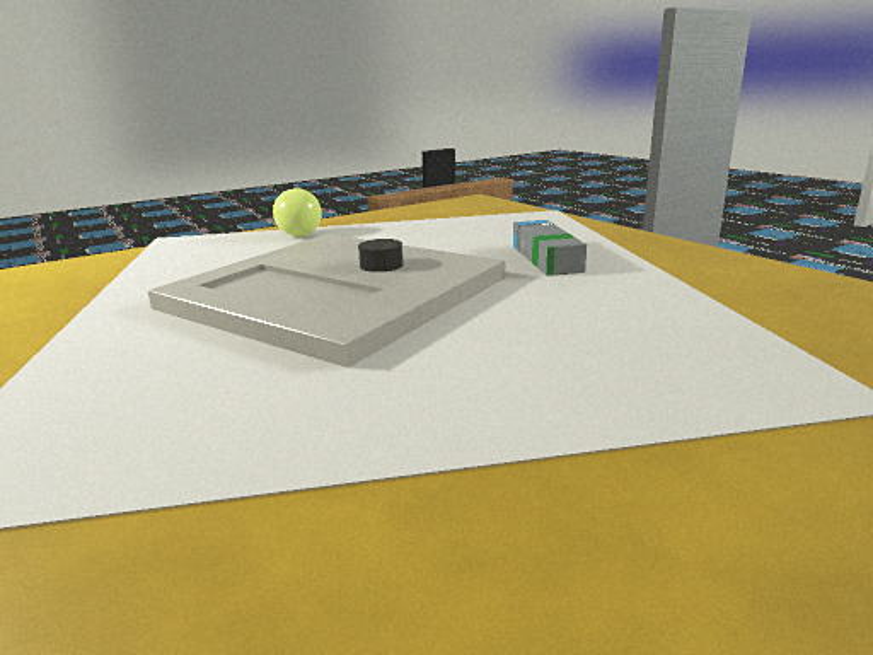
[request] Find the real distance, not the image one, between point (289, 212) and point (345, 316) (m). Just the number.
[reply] 0.235
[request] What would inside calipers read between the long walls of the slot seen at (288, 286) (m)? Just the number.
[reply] 0.053
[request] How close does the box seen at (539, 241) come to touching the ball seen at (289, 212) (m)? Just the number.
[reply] 0.177
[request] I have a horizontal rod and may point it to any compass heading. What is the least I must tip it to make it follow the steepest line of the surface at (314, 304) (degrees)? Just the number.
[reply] 4
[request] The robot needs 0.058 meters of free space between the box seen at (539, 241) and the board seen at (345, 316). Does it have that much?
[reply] No
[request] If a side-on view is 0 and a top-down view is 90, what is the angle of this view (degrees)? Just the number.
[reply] 22
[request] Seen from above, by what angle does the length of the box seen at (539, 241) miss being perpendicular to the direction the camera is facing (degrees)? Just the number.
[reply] 80
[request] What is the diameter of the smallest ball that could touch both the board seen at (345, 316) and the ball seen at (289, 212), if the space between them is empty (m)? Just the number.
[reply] 0.039
